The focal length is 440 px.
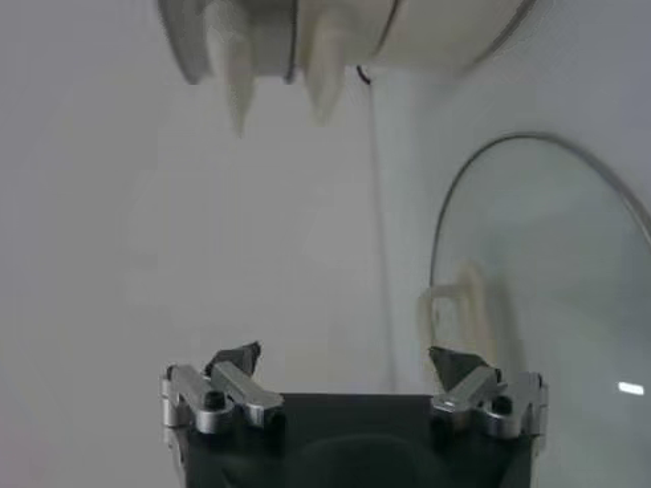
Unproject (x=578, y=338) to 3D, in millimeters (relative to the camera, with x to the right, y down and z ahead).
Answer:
(148, 55, 250)

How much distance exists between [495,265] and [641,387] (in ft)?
0.444

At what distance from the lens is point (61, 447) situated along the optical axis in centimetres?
56.6

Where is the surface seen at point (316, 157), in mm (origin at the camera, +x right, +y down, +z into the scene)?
(-13, -125, 633)

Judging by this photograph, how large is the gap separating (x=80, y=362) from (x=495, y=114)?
57.5 centimetres

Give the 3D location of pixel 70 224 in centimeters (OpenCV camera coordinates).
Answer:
(-34.0, -2.6, 58.2)

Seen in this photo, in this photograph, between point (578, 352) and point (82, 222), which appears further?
point (82, 222)

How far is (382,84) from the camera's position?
57.3cm

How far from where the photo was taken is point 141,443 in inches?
22.80

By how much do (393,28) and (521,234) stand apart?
159mm

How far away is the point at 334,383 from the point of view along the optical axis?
2.020 ft

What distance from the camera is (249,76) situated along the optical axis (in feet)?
0.837

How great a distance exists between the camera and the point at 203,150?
2.006 ft

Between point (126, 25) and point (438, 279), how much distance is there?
540 mm

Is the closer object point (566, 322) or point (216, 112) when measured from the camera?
point (566, 322)

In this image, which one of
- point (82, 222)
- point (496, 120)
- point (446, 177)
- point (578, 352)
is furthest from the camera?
point (82, 222)

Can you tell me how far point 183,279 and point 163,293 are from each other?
0.107ft

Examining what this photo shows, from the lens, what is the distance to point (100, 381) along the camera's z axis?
577 millimetres

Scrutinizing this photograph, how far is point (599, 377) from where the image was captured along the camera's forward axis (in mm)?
237

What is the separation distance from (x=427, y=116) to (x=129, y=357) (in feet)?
1.585

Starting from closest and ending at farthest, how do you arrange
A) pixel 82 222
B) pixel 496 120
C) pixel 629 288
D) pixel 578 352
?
1. pixel 629 288
2. pixel 578 352
3. pixel 496 120
4. pixel 82 222

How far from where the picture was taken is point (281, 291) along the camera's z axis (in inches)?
24.20

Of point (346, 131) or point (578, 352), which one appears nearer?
point (578, 352)
